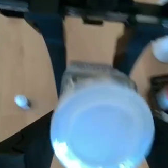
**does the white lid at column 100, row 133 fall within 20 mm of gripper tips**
No

